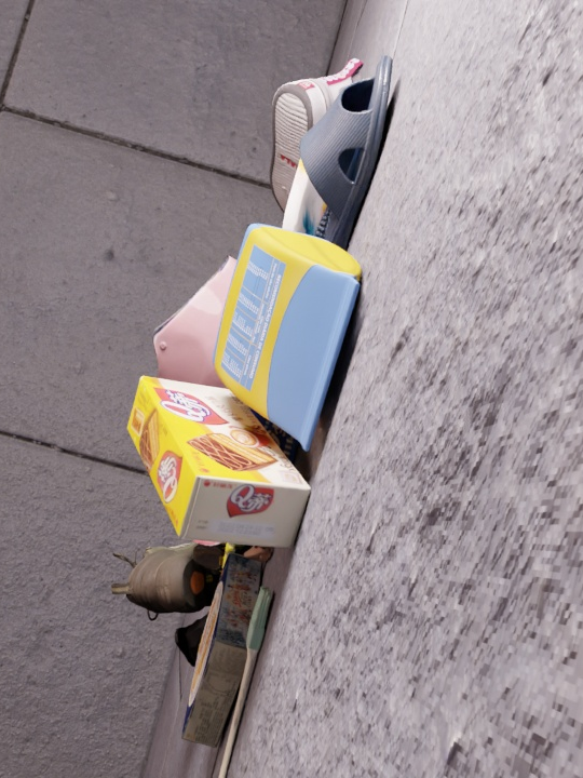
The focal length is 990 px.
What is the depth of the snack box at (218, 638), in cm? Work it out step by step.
Edge pixels: (240, 554), (202, 745)
Physical size across the view ≈ 20.6 cm
Size in the image = √((240 - 202)² + (745 - 554)²) = 195 px
Depth = focal length × physical size / size in the image = 990 × 20.6 / 195 = 104.6 cm
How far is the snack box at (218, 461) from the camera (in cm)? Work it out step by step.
Edge pixels: (152, 482), (308, 483)
Physical size across the view ≈ 14.7 cm
Size in the image = √((308 - 152)² + (483 - 482)²) = 156 px
Depth = focal length × physical size / size in the image = 990 × 14.7 / 156 = 93.3 cm
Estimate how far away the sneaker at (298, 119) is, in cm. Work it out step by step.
Edge pixels: (357, 58), (276, 201)
Physical size across the view ≈ 21.9 cm
Size in the image = √((357 - 276)² + (201 - 58)²) = 164 px
Depth = focal length × physical size / size in the image = 990 × 21.9 / 164 = 132.2 cm
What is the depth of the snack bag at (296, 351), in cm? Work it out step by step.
Edge pixels: (320, 238), (264, 418)
Physical size across the view ≈ 17.5 cm
Size in the image = √((320 - 264)² + (418 - 238)²) = 189 px
Depth = focal length × physical size / size in the image = 990 × 17.5 / 189 = 91.7 cm
